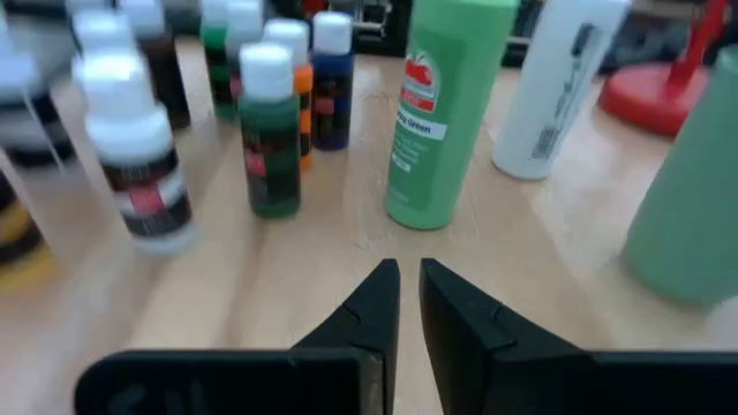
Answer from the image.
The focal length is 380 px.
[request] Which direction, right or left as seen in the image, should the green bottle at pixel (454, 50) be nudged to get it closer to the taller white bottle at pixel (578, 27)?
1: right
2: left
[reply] 1
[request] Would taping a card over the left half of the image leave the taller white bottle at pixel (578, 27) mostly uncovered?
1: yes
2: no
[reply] 1
